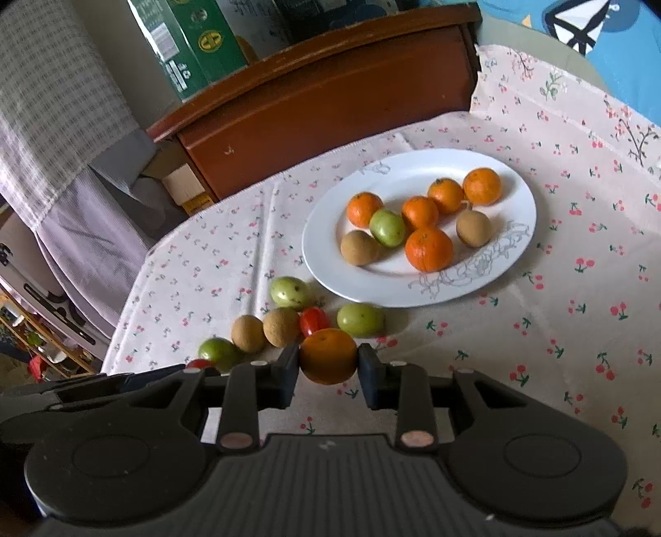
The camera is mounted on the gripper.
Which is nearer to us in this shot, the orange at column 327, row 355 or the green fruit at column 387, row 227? the orange
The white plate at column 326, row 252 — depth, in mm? 258 mm
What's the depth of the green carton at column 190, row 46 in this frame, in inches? 11.2 in
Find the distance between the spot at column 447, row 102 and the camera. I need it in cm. 36.2 cm
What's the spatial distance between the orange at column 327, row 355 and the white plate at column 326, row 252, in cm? 13.7 cm
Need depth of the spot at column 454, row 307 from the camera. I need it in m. 0.185 m
